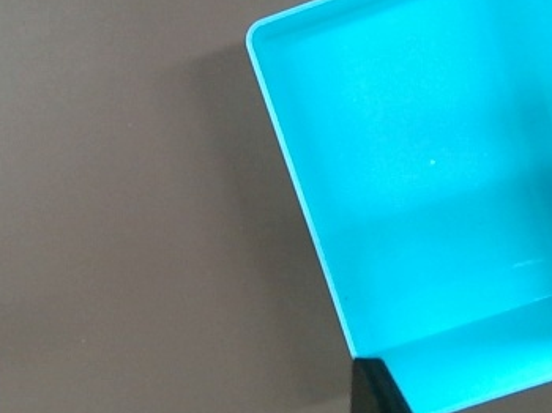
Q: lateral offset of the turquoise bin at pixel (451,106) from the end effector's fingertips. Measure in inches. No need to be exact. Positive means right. 8
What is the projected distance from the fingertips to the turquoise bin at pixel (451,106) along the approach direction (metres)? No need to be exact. 0.36
